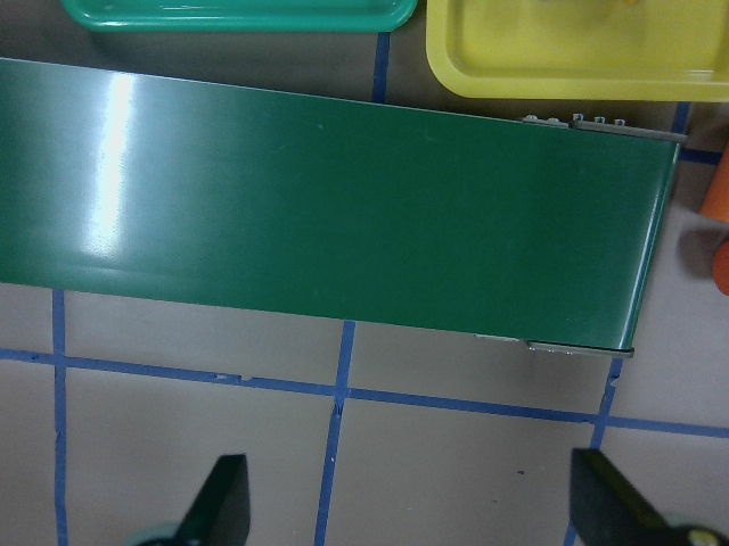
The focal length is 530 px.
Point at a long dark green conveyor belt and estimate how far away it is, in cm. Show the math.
Position in the image: (157, 188)
Edges: (314, 314), (339, 100)
Span in pixels = √((339 − 314)² + (314 − 100)²) = 215 px
True span ≈ 14.6 cm
Distance from the camera = focal length × true span / span in pixels = 530 × 14.6 / 215 = 36.0 cm
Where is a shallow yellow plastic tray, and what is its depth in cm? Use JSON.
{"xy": [641, 50], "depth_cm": 39.8}
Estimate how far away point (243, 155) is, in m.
0.35
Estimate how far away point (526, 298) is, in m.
0.38
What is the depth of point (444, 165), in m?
0.35
